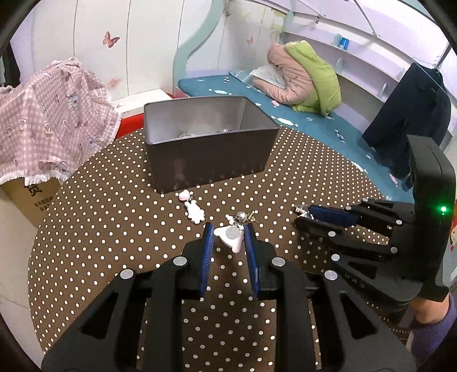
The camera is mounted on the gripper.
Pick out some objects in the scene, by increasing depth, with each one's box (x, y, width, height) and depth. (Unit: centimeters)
dark brown box: [144, 96, 135, 97], 15.1 cm
pink blanket: [252, 44, 62, 61], 101.9 cm

